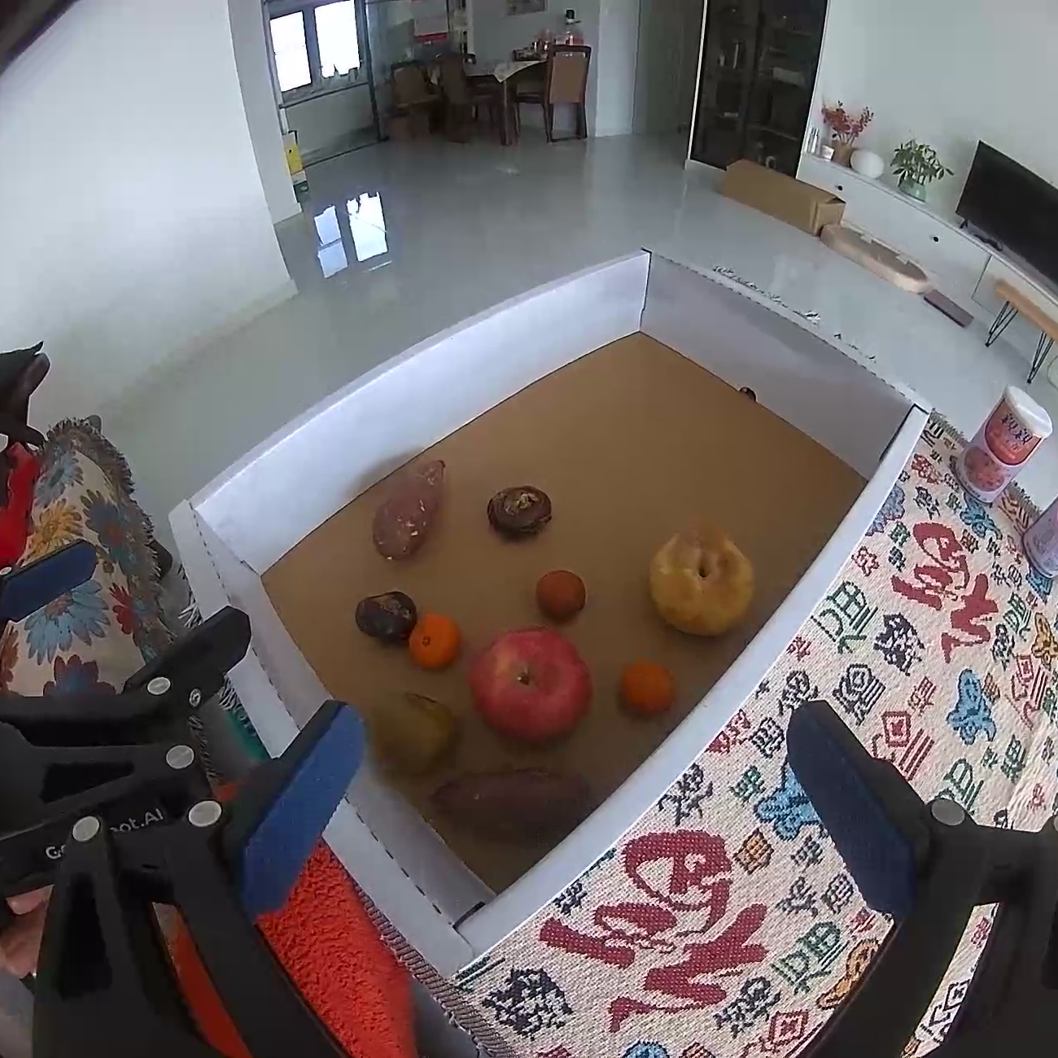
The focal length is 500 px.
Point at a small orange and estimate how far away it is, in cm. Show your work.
Location: (647, 688)
Edge pixels: (618, 690), (675, 690)
Size in the image = 675 - 618 = 57 px
True size: about 3.4 cm
Distance from the camera = focal length * true size / size in the image = 500 * 3.4 / 57 = 29.8 cm
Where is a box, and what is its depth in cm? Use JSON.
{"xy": [533, 343], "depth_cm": 40.5}
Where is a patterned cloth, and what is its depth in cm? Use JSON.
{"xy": [932, 692], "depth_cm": 29.9}
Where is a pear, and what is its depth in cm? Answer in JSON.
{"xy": [413, 731], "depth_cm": 25.1}
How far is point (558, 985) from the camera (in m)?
0.208
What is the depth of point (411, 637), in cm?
29.5
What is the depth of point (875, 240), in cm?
191.9
